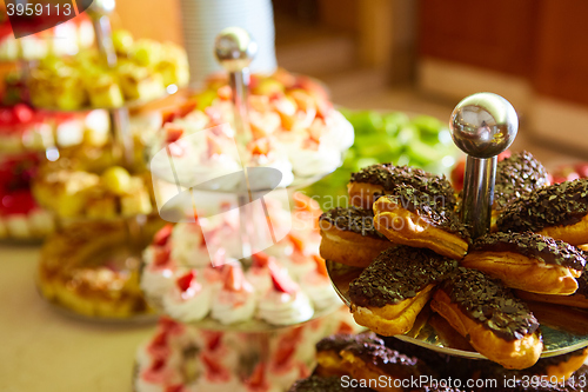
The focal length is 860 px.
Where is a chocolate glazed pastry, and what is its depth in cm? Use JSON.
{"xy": [396, 288], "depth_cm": 66.2}
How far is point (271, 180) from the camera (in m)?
0.946
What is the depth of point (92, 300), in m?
1.274
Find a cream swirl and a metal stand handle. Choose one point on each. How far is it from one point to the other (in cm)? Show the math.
Cream swirl: at (188, 299), depth: about 100.3 cm
Metal stand handle: at (482, 151), depth: about 66.6 cm
Gap in the image plane: about 31.1 cm
Depth gap = 100.3 - 66.6 = 33.7 cm
Distance = sqrt(gap in the image plane^2 + depth gap^2) = sqrt(31.1^2 + 33.7^2) = 45.9 cm
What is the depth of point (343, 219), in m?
0.745
